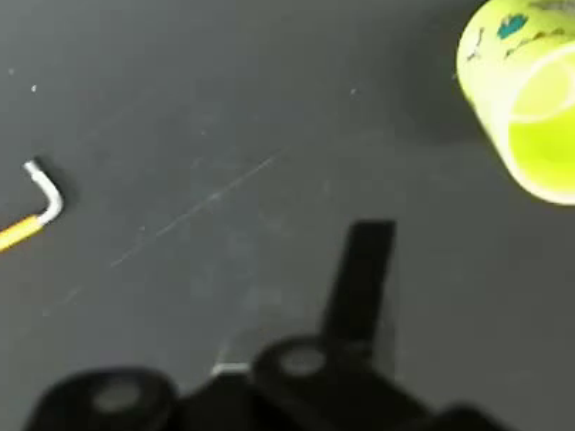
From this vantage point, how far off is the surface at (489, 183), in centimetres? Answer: Approx. 59.9 cm
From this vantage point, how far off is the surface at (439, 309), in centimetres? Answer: Approx. 63.9 cm
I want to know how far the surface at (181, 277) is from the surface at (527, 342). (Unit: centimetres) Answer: Approx. 22.0 cm
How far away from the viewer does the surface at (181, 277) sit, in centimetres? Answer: Approx. 61.1 cm
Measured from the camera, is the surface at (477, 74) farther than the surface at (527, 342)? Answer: No
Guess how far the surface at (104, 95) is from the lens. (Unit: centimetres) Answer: Approx. 55.4 cm
